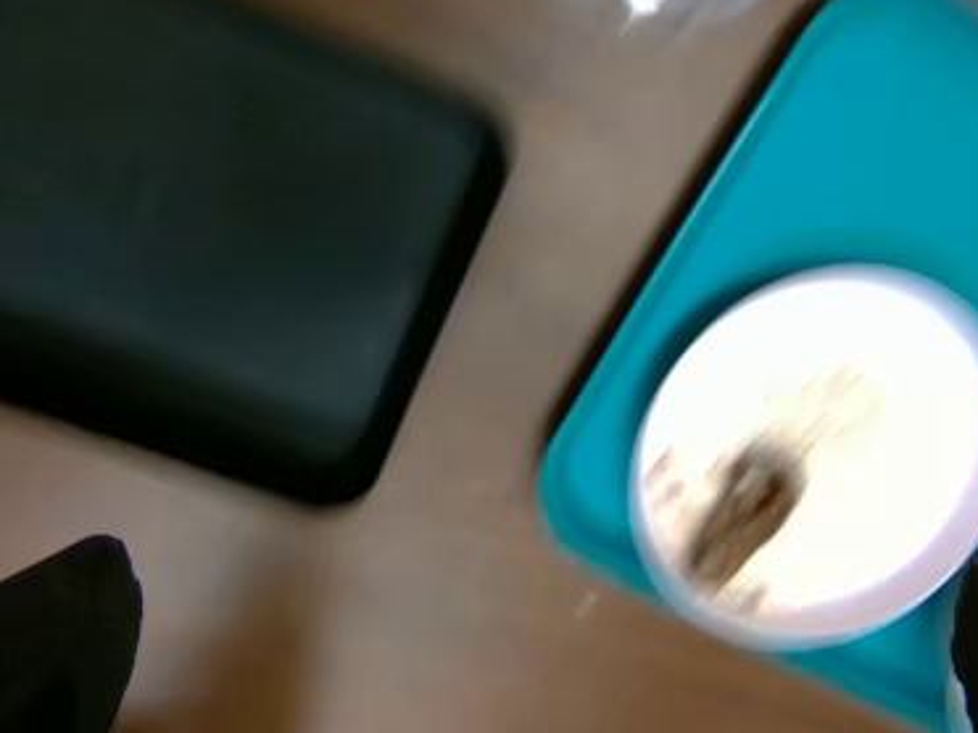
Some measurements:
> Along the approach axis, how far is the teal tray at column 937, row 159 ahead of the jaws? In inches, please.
12.3 in
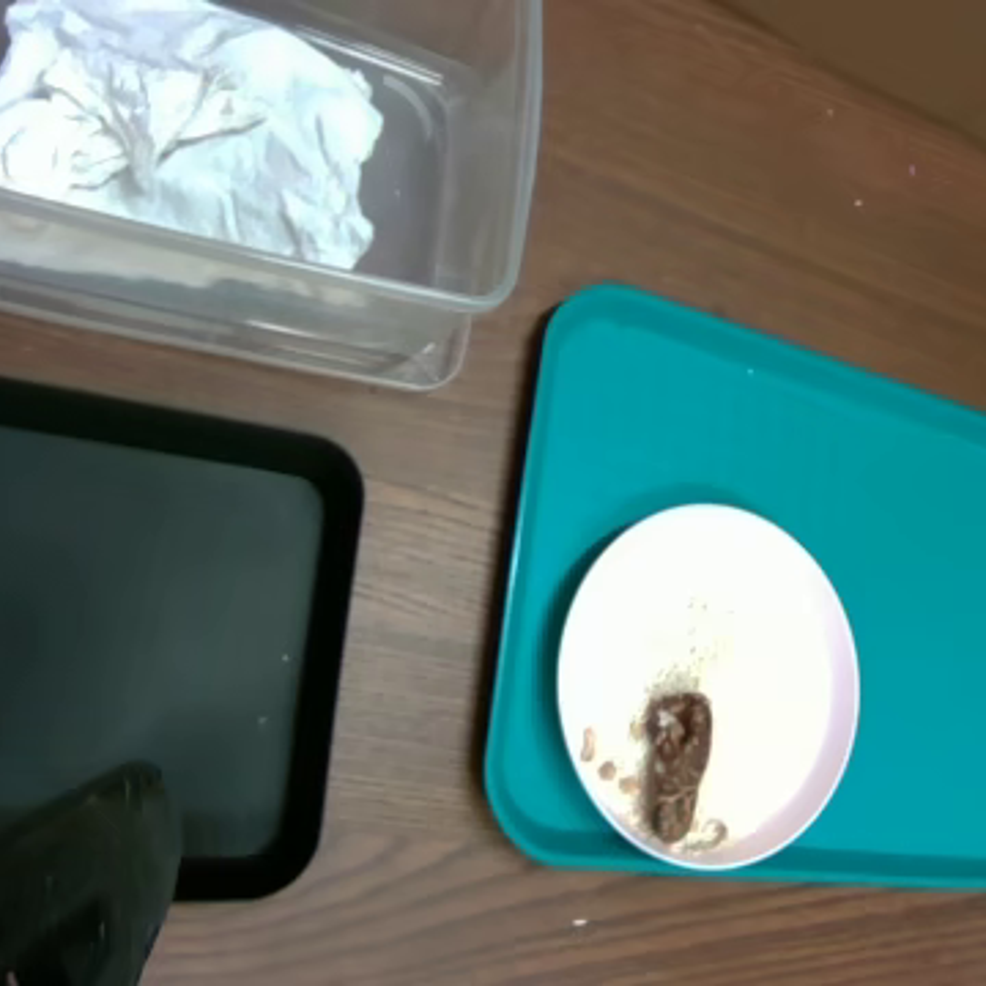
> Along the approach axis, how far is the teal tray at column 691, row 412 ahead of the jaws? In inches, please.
16.2 in
